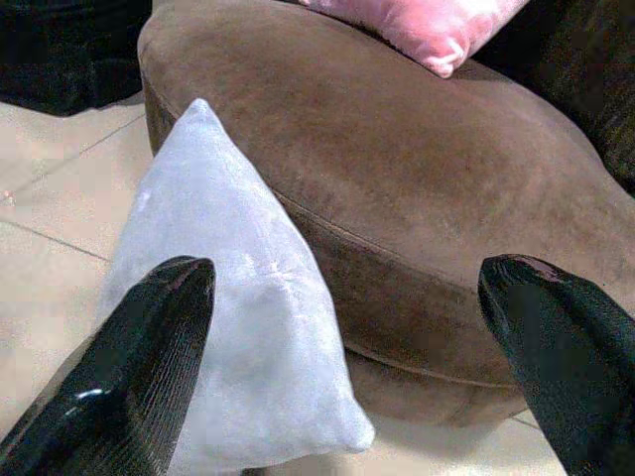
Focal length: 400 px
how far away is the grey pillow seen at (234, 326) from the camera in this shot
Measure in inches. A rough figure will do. 9
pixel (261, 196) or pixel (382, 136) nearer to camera pixel (261, 196)
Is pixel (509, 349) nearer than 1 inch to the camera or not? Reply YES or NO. NO.
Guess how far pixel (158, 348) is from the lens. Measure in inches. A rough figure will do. 3
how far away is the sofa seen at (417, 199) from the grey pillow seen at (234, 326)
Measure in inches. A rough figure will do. 7
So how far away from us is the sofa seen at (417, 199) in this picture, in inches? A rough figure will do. 13
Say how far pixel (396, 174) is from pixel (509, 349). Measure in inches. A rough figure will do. 10
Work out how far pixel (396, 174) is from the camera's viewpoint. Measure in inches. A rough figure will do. 14
